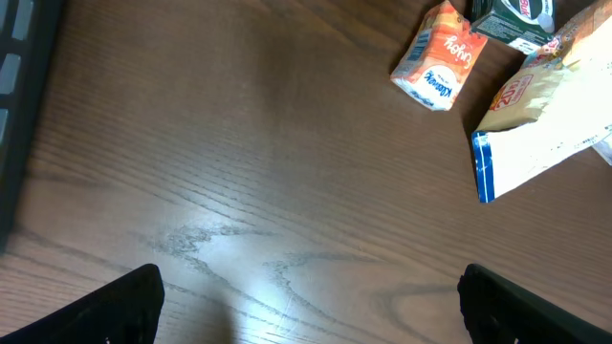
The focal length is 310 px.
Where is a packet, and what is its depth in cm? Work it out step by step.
Location: (432, 71)
Endpoints: (413, 40), (469, 72)
Apparent size = sqrt((469 - 413)^2 + (72 - 40)^2) = 64 px
Actual size ≈ 5.2 cm
Depth = focal length * actual size / apparent size = 310 * 5.2 / 64 = 25.2 cm
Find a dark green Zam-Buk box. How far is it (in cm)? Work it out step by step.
Location: (514, 22)
Endpoints: (471, 27), (554, 27)
Apparent size = 554 - 471 = 83 px
Actual size ≈ 6.3 cm
Depth = focal length * actual size / apparent size = 310 * 6.3 / 83 = 23.5 cm
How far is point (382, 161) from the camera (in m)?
0.29
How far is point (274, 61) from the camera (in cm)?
26.3
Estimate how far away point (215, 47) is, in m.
0.26
